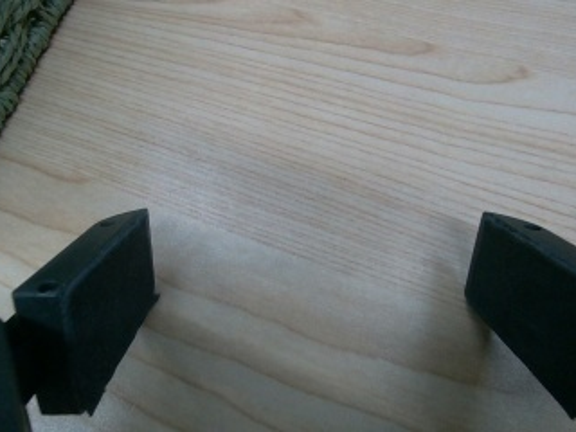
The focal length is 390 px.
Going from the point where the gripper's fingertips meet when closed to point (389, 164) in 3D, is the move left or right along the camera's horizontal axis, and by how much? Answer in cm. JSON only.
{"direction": "right", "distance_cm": 2.7}

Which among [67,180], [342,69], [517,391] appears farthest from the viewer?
[342,69]

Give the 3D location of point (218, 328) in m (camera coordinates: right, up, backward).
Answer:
(-0.017, -0.028, -0.096)

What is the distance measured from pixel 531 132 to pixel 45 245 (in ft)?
0.493

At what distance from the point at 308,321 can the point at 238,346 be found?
0.060 feet

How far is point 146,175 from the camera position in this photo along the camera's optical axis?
0.116 m

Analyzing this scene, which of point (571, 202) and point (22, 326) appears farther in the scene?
point (571, 202)

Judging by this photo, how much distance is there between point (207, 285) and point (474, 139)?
0.306 feet

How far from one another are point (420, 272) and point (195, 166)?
0.233 feet

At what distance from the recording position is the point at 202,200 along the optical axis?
0.112m

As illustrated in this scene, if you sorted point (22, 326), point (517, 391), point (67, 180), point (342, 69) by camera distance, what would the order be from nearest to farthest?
point (22, 326)
point (517, 391)
point (67, 180)
point (342, 69)

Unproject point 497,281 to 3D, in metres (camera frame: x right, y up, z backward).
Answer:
(0.043, -0.013, -0.081)

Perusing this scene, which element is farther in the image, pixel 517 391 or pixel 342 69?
pixel 342 69

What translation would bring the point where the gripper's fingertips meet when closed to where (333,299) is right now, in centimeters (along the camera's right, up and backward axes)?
(0.8, -1.5, 1.2)

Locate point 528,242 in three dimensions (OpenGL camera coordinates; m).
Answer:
(0.045, -0.005, -0.074)

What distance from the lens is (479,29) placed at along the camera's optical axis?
15.0 centimetres

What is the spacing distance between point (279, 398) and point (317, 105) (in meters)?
0.089

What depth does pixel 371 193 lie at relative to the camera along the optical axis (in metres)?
0.115

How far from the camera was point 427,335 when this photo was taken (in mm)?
97

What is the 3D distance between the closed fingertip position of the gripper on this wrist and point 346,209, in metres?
0.015

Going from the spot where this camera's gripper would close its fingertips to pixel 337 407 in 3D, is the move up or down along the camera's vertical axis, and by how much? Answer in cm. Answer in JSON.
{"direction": "down", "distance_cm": 3.7}

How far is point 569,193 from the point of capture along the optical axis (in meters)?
0.117

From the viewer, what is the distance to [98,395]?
0.066m

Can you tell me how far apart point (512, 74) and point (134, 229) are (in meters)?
0.135

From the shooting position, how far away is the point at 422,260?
0.349 feet

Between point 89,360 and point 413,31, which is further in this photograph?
point 413,31

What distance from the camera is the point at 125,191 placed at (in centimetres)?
11.3
